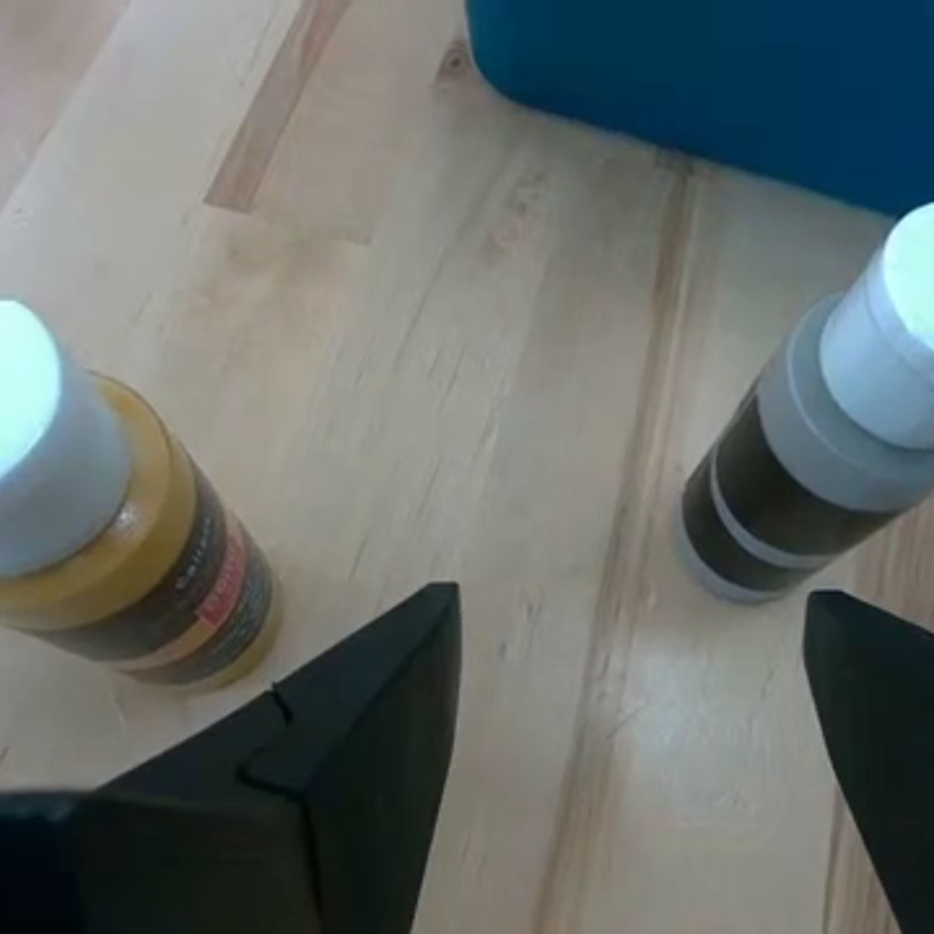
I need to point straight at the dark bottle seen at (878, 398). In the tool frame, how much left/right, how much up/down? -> Move the gripper 3.1cm to the right and 2.8cm up.
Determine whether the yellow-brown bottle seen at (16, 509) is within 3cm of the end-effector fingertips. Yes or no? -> no
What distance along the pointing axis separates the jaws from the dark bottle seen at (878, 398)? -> Around 0.9cm forward.
